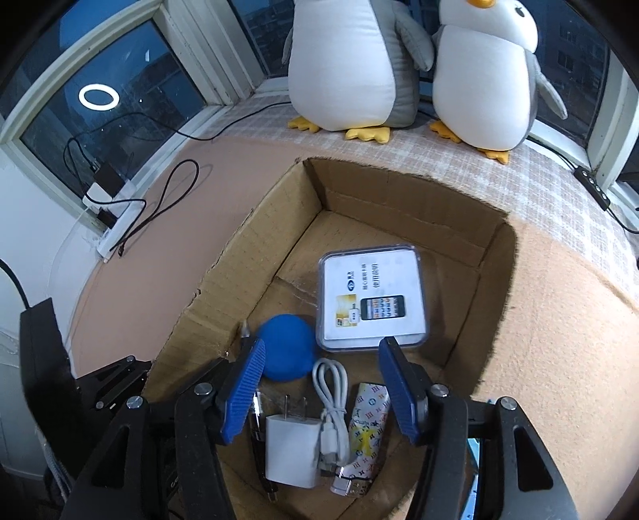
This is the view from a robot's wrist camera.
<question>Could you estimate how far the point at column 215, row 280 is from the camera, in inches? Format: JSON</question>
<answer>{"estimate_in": 6.4}</answer>
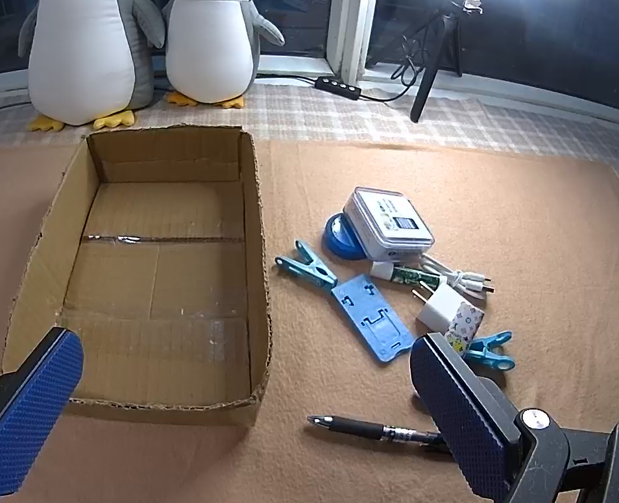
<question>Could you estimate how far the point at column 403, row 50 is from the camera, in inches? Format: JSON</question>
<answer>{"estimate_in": 20.8}</answer>
